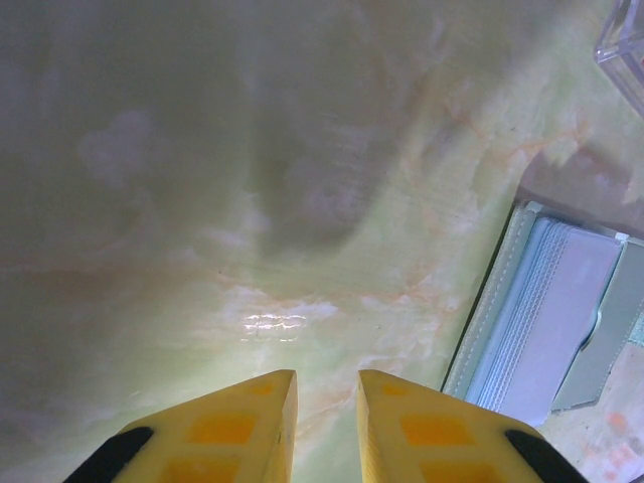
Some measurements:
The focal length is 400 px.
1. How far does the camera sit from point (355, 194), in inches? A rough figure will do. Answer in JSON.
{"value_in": 4}
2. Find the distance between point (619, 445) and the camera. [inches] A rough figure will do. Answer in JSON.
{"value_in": 13}
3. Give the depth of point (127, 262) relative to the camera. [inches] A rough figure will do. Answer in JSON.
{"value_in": 3}
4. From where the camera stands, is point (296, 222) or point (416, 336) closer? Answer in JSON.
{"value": "point (296, 222)"}
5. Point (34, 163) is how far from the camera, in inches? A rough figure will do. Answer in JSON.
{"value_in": 3}
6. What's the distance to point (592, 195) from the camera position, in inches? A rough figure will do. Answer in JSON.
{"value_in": 7}
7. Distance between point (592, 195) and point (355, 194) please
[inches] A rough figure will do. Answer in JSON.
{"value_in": 5}
